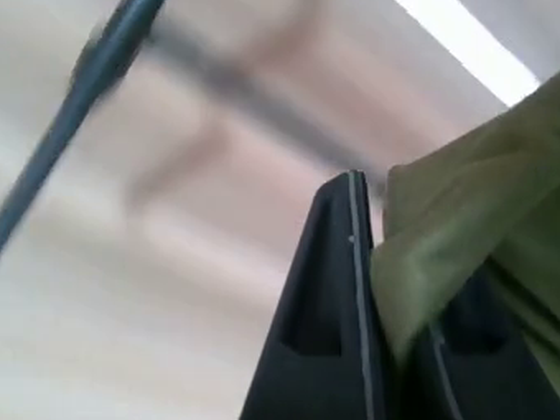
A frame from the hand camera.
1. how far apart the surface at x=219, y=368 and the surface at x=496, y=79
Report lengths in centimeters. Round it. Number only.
64
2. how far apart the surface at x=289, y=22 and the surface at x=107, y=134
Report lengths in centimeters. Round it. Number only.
24
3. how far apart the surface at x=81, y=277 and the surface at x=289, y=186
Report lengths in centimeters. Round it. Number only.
31
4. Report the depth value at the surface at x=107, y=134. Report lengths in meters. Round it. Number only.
0.63
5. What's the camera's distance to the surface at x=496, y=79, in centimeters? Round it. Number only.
66
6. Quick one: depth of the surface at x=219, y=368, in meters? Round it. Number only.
0.93
